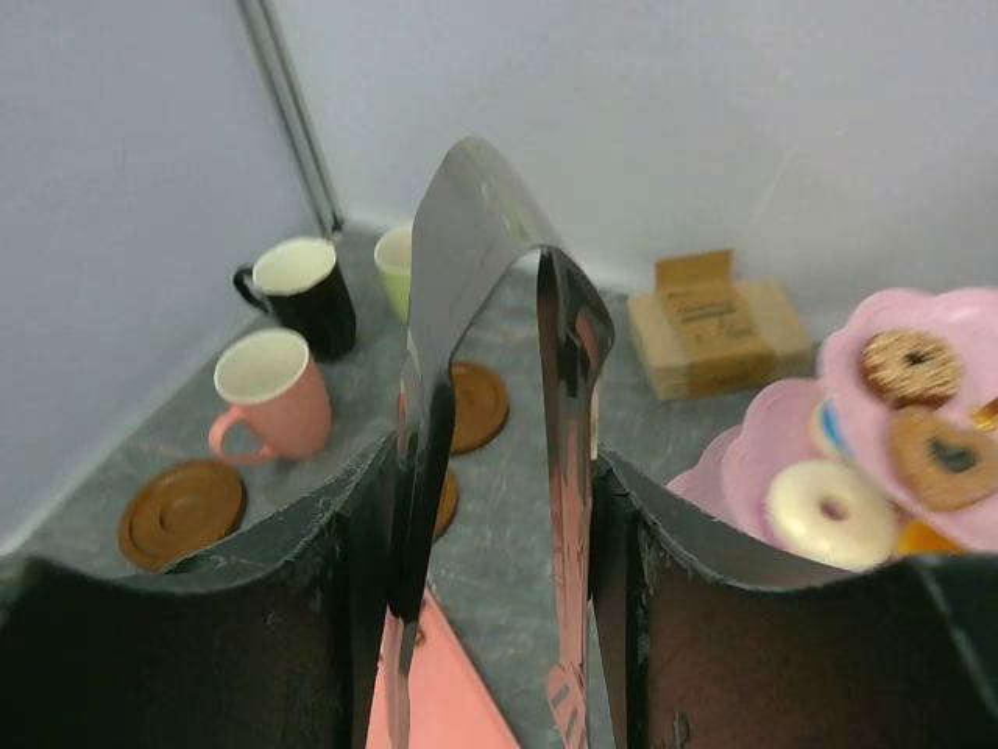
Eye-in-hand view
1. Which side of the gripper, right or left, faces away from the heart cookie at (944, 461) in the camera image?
left
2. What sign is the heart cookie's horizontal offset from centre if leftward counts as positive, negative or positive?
negative
